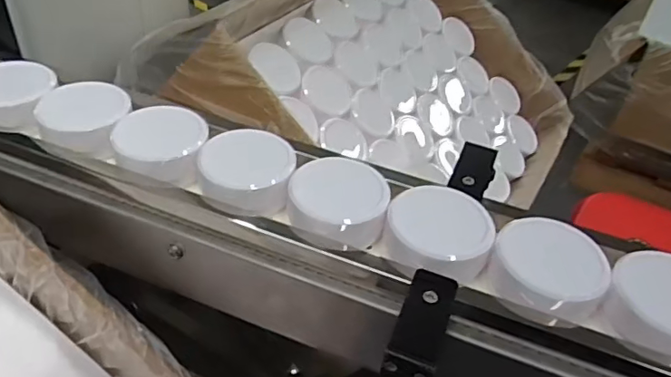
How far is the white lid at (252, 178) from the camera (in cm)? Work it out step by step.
Edges: (197, 168), (295, 168)
True span ≈ 8.0 cm
Span in the image = 295 - 197 = 98 px
Focal length ≈ 550 px
Depth = focal length * true span / span in the image = 550 * 8.0 / 98 = 44.9 cm
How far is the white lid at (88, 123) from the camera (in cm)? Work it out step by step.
Edges: (34, 109), (131, 109)
True span ≈ 8.4 cm
Span in the image = 131 - 34 = 97 px
Depth = focal length * true span / span in the image = 550 * 8.4 / 97 = 47.6 cm
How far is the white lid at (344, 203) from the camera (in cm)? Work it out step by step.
Edges: (286, 201), (389, 201)
True span ≈ 8.1 cm
Span in the image = 389 - 286 = 103 px
Depth = focal length * true span / span in the image = 550 * 8.1 / 103 = 43.3 cm
